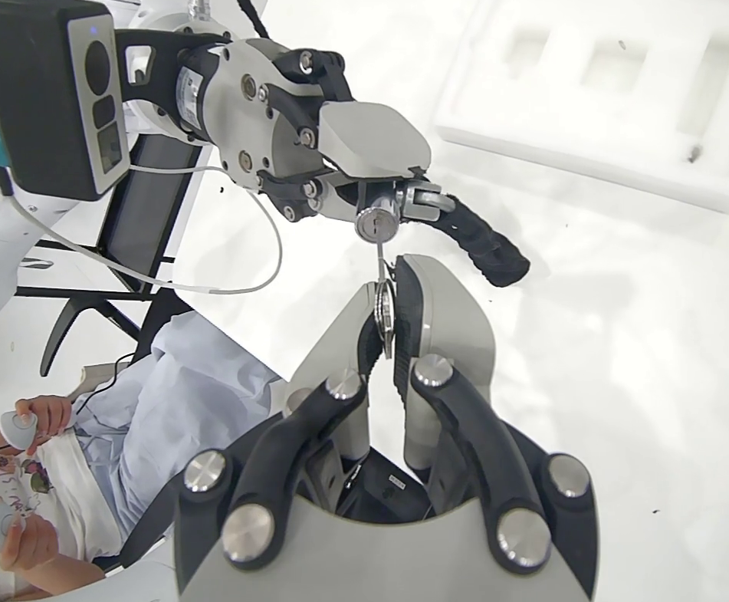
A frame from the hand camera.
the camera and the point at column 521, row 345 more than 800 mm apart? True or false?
false
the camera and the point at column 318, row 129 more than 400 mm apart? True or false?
false
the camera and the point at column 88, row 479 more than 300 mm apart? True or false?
true
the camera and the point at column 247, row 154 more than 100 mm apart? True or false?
true
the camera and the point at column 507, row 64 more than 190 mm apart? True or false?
true
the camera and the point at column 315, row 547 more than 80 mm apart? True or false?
false
